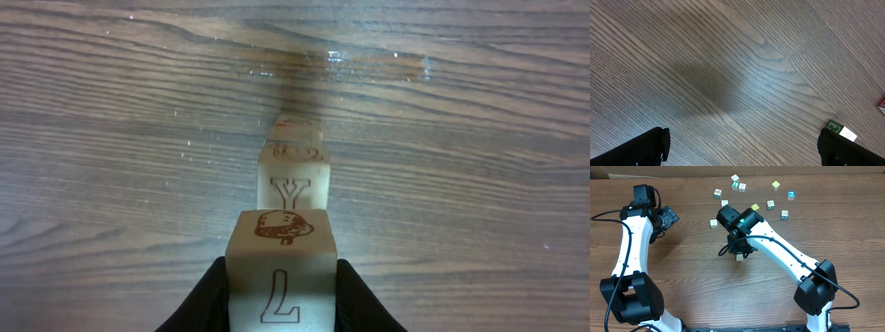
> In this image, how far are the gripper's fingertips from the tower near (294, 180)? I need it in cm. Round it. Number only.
4
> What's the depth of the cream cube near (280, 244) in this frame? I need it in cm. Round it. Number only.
8
